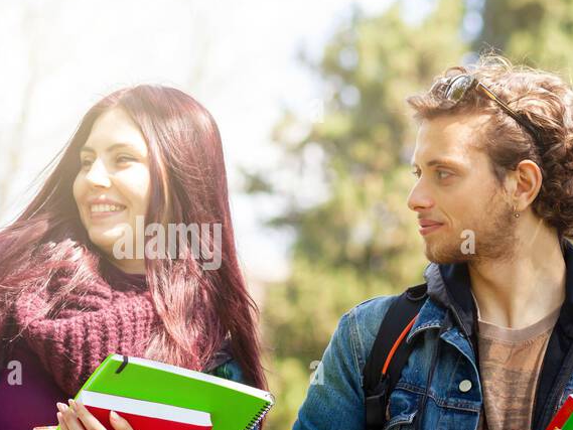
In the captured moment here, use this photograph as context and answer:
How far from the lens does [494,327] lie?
313 centimetres

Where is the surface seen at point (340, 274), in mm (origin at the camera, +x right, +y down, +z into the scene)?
(633, 700, 14784)

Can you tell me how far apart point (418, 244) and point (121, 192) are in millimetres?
11124

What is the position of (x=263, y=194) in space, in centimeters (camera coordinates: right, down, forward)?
(-30, -25, 1594)

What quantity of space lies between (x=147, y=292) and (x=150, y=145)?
1.20ft

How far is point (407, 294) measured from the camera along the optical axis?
315cm

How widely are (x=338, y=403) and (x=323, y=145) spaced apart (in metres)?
12.9

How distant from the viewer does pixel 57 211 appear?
3.20 m

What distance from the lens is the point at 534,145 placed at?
320 centimetres

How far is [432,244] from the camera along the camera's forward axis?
3098mm

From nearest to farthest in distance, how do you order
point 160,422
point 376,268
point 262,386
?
1. point 160,422
2. point 262,386
3. point 376,268

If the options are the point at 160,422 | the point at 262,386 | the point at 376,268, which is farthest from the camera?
the point at 376,268

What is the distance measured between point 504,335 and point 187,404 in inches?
35.2

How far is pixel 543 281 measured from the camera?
3.20 meters

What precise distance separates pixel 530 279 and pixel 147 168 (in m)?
1.00

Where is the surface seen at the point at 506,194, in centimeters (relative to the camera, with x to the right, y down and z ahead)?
(54, -5, 316)

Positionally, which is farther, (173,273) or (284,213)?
(284,213)

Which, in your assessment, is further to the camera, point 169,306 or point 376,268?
point 376,268

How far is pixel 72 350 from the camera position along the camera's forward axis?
2.88m

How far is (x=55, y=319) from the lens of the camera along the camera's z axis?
2921mm

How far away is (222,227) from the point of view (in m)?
3.10

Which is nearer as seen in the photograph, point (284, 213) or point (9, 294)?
point (9, 294)

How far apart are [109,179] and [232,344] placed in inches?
20.1
